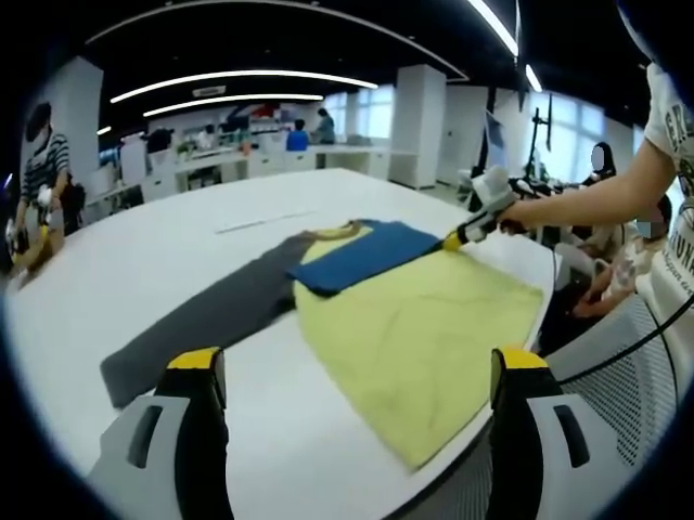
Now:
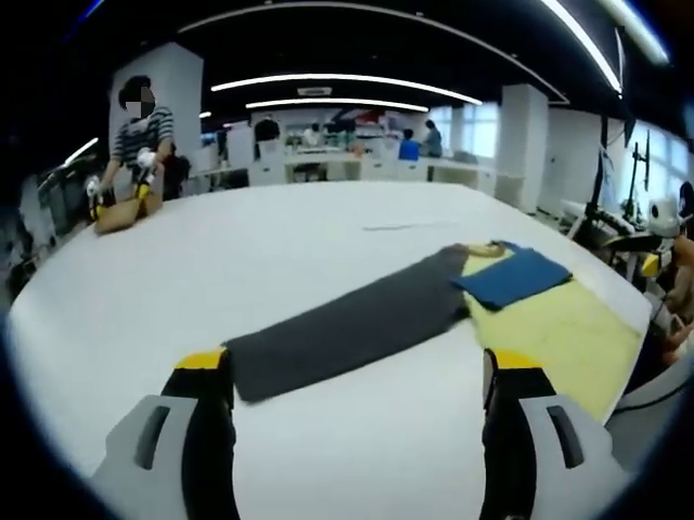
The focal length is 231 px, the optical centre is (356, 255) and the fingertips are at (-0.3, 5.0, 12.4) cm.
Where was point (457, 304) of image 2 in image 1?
[279, 297]
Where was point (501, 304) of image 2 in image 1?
[337, 288]
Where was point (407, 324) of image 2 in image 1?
[231, 323]
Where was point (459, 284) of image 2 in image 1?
[291, 274]
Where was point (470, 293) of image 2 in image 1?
[301, 281]
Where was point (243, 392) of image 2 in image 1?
[113, 400]
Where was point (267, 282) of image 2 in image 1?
[133, 299]
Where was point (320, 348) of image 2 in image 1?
[160, 354]
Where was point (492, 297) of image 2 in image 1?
[328, 281]
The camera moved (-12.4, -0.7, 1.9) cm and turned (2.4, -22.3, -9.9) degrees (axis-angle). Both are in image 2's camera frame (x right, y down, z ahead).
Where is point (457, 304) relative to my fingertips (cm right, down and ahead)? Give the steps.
In image 1: (279, 297)
Lens distortion: too large to triangulate
Depth by eye ≈ 28.9 cm
Right of the camera ≈ 13.7 cm
Down from the camera ≈ 6.8 cm
From the fingertips = (right, down, depth) - fingertips = (13.7, 6.8, 28.9) - (-0.3, 5.0, 12.4) = (14.0, 1.8, 16.5) cm
Between the fingers? no
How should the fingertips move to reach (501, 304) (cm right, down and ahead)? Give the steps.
In image 1: (337, 288)
Lens distortion: too large to triangulate
Depth by eye ≈ 28.1 cm
Right of the camera ≈ 21.0 cm
Down from the camera ≈ 7.2 cm
From the fingertips = (right, down, depth) - fingertips = (21.0, 7.2, 28.1) - (-0.3, 5.0, 12.4) = (21.3, 2.2, 15.7) cm
Between the fingers? no
